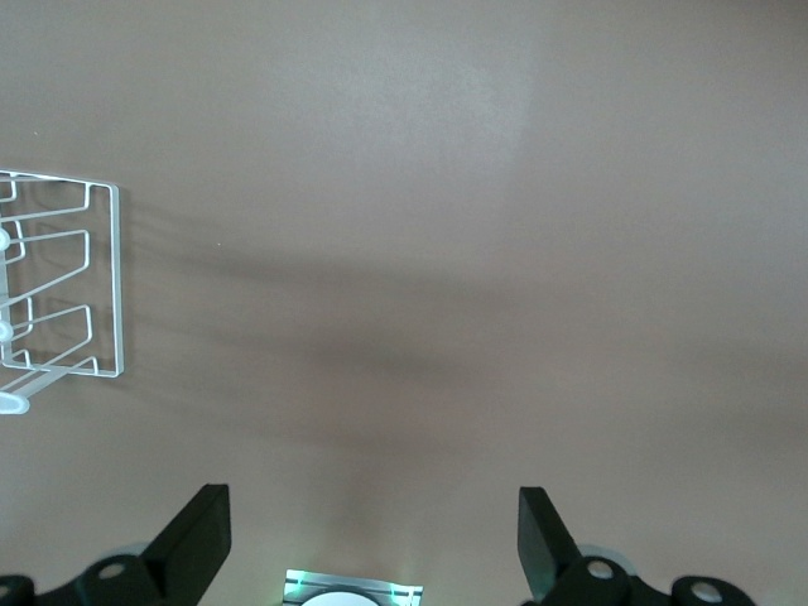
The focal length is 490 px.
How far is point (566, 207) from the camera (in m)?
0.555
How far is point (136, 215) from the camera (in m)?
0.546
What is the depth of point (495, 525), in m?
0.675
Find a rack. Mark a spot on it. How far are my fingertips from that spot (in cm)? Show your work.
Where the fingertips would meet: at (377, 493), depth ≈ 16.4 cm
Rack: at (63, 284), depth ≈ 56.5 cm
Ahead = object depth − fingertip depth = 56.5 − 16.4 = 40.1 cm
Right of the fingertips ≈ -39.0 cm
Down from the fingertips ≈ -9.0 cm
Distance = √(ahead² + right² + down²) = √(40.1² + (-39.0)² + (-9.0)²) = 56.7 cm
